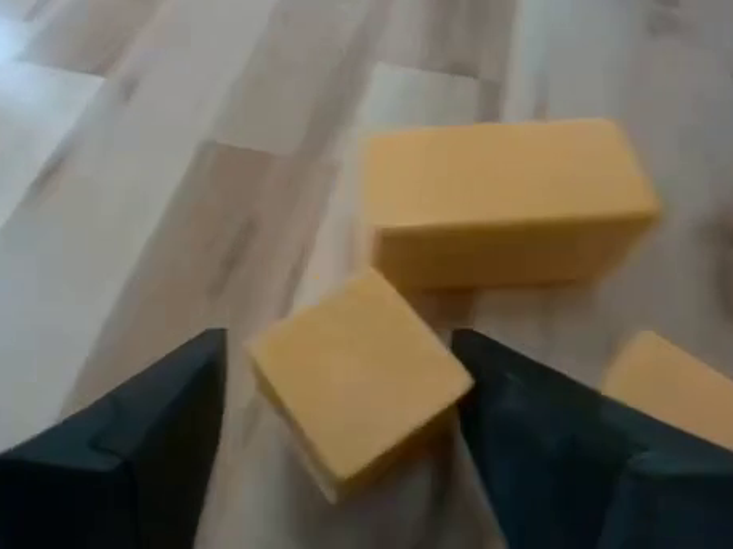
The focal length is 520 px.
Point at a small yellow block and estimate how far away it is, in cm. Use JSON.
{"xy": [360, 379], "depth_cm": 8.9}
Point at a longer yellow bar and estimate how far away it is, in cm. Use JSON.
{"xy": [504, 204], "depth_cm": 10.7}
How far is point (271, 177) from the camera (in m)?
0.151
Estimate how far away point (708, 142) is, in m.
0.153
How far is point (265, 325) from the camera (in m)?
0.127
